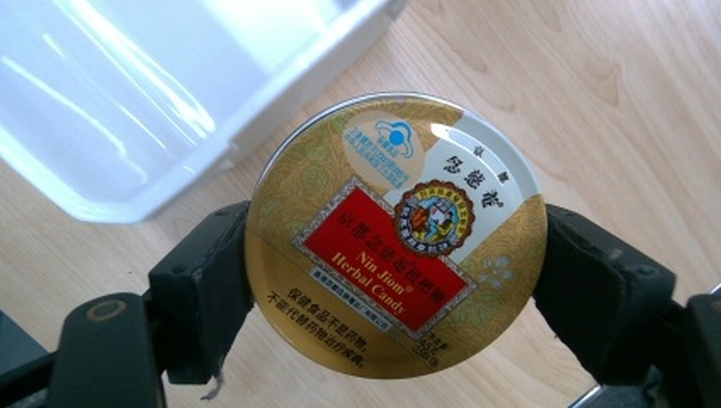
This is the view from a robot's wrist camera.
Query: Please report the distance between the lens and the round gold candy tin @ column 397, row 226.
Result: 71 mm
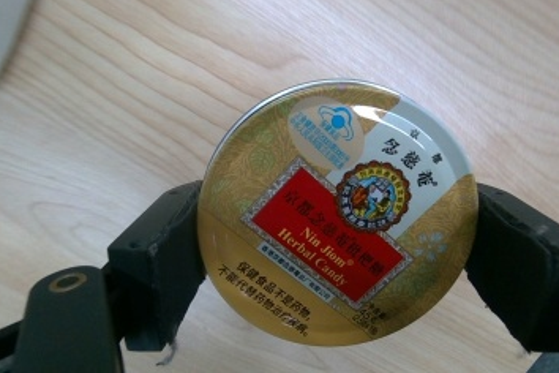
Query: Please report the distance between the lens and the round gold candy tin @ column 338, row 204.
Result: 71 mm
